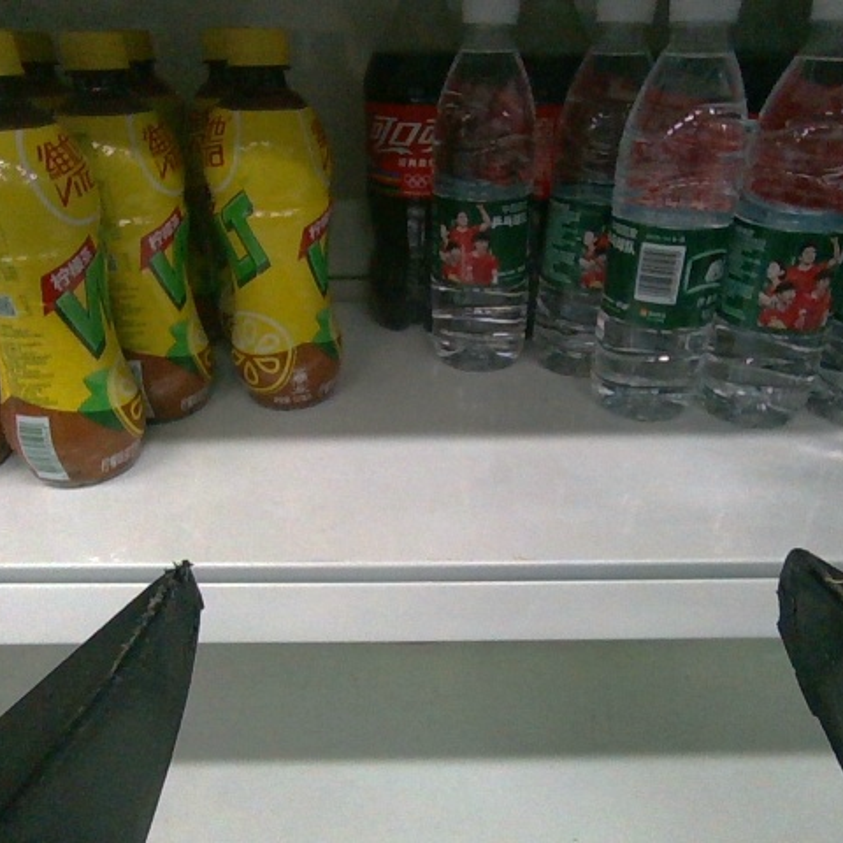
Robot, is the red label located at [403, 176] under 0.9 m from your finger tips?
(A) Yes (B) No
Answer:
(A) Yes
